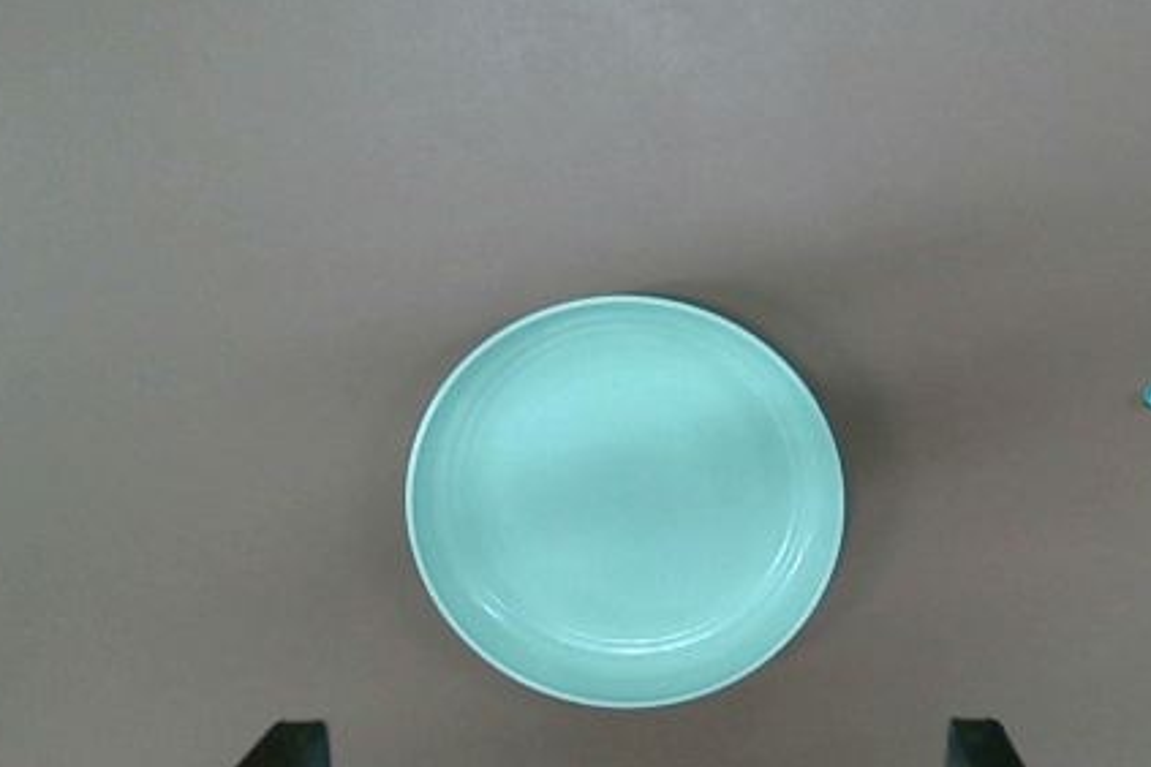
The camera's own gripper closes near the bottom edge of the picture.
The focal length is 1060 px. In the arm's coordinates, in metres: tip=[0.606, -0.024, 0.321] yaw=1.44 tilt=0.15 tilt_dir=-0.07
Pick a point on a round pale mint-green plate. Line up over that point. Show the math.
Round pale mint-green plate: at (624, 496)
Spot straight below the gripper: (677, 319)
Offset right in the picture ≈ -0.027 m
Offset up in the picture ≈ -0.086 m
Picture right, in the arm's axes = (cos(yaw), sin(yaw)) = (cos(1.44), sin(1.44)) = (0.130, 0.991)
Picture up, in the arm's axes = (-sin(yaw), cos(yaw)) = (-0.991, 0.130)
Move = offset right · picture right + offset up · picture up = -0.027 · (0.130, 0.991) + (-0.086) · (-0.991, 0.130) = (0.082, -0.038) m
Target = tip + move = (0.606, -0.024) + (0.082, -0.038) = (0.688, -0.062) m
Distance to move = √(0.082² + (-0.038)²) = 0.090 m
Lined up before moving (within 0.02 m)? 0.090 ≥ 0.02, so no
